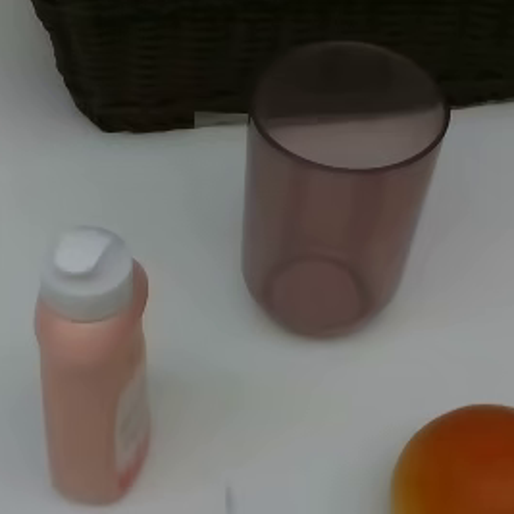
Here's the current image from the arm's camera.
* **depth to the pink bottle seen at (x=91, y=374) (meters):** 0.35
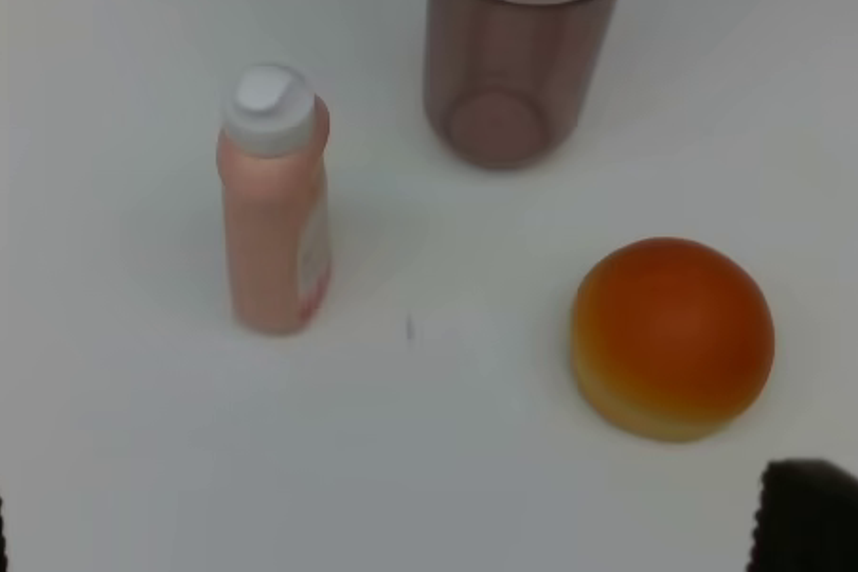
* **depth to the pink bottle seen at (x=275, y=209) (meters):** 0.35
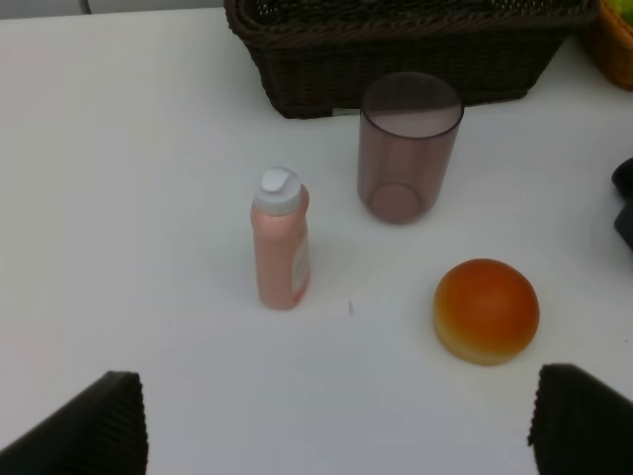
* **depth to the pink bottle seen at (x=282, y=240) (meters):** 0.35
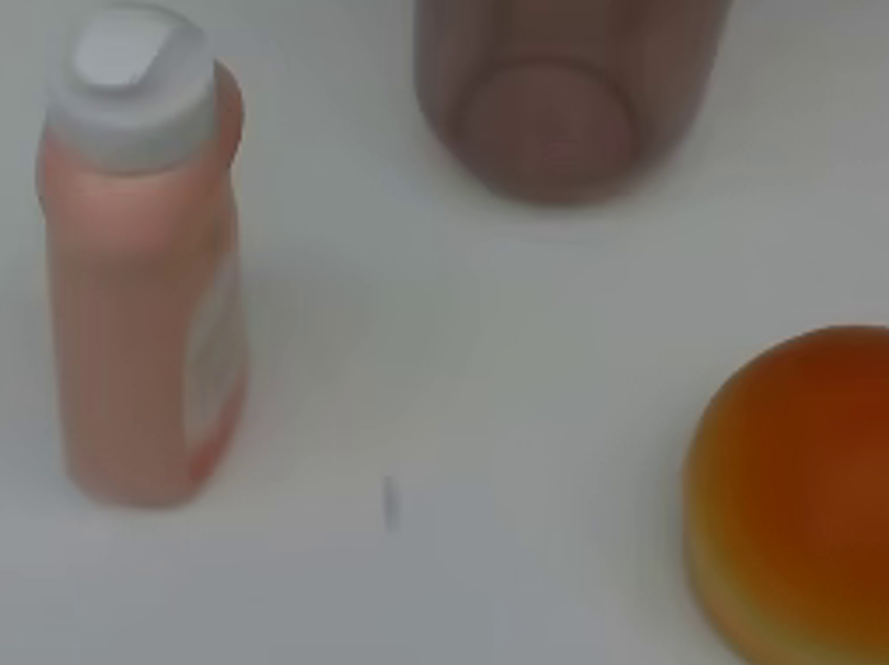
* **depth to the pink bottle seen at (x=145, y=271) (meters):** 0.35
